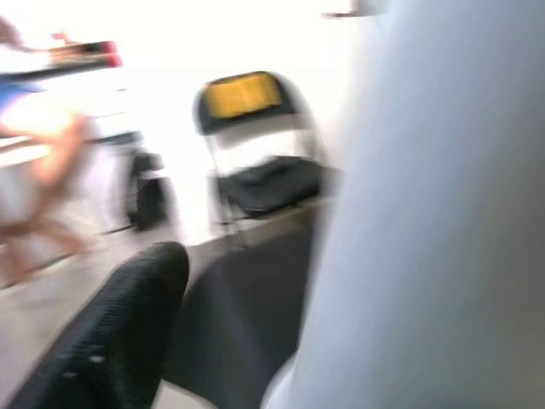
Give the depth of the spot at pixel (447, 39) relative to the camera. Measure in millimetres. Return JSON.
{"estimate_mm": 48}
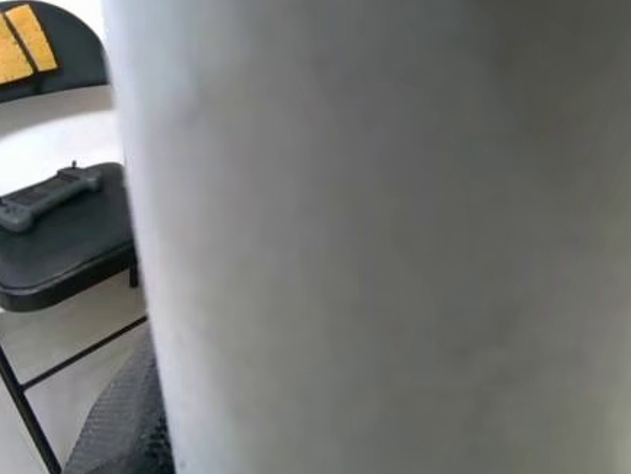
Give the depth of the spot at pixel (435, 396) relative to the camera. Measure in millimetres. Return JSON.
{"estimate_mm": 56}
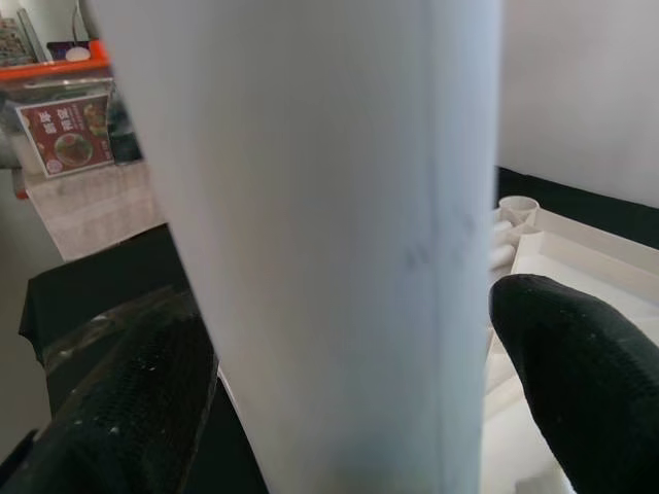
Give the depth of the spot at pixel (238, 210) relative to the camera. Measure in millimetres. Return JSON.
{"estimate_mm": 61}
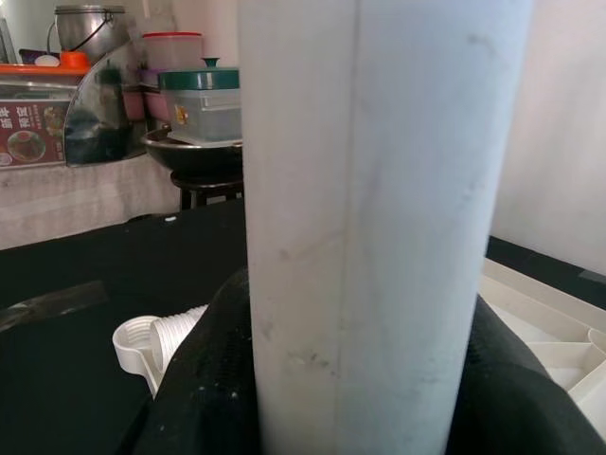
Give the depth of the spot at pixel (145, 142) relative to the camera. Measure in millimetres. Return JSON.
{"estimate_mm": 995}
